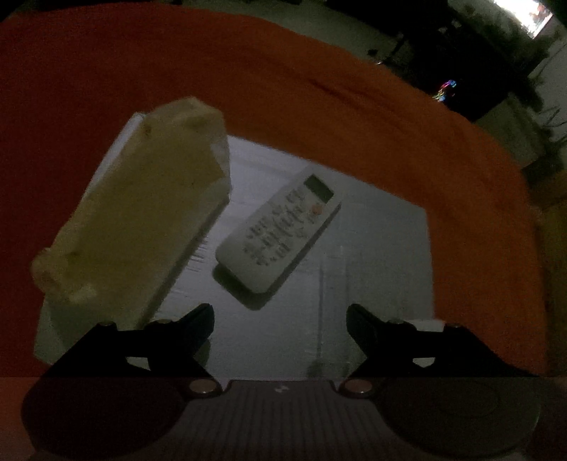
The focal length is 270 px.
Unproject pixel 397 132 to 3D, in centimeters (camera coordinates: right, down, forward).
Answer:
(18.6, -18.4, 37.0)

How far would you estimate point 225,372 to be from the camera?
16.4 cm

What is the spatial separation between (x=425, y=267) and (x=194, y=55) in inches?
16.57

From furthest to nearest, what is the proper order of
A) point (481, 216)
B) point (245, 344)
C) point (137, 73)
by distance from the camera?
point (481, 216)
point (137, 73)
point (245, 344)

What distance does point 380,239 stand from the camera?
0.242m

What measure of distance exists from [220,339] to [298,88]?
34.6 cm

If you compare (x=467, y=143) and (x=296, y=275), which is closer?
(x=296, y=275)

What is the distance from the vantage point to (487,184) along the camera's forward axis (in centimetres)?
42.2

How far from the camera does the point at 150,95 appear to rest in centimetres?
25.9

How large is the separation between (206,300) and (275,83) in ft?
1.030

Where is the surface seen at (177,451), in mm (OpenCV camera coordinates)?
(-19, 38, 36)

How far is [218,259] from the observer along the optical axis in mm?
177

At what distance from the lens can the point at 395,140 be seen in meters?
0.359

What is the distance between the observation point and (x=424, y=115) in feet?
1.403

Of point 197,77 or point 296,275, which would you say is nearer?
point 296,275

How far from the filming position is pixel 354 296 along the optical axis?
0.696 ft

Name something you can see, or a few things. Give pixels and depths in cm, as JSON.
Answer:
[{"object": "white mat", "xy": [372, 248], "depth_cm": 23.5}]

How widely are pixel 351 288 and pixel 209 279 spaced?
0.372 feet
